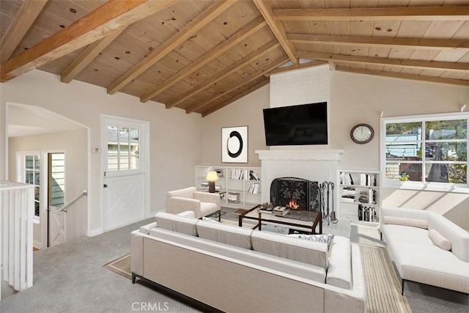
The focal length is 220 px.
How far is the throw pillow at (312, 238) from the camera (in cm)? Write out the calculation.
Edges: (286, 235), (329, 249)
Actual size: about 38.4 cm
Apparent size = sqrt((329 - 286)^2 + (249 - 235)^2) = 45 px
Distance from the camera = focal length * actual size / apparent size = 220 * 38.4 / 45 = 187.7 cm
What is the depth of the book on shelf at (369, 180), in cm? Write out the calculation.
Edges: (359, 180), (377, 180)
Actual size: about 34.2 cm
Apparent size = 377 - 359 = 18 px
Distance from the camera = focal length * actual size / apparent size = 220 * 34.2 / 18 = 418.0 cm
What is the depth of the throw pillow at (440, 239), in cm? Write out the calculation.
Edges: (428, 231), (451, 249)
Actual size: about 32.0 cm
Apparent size = sqrt((451 - 428)^2 + (249 - 231)^2) = 29 px
Distance from the camera = focal length * actual size / apparent size = 220 * 32.0 / 29 = 242.8 cm
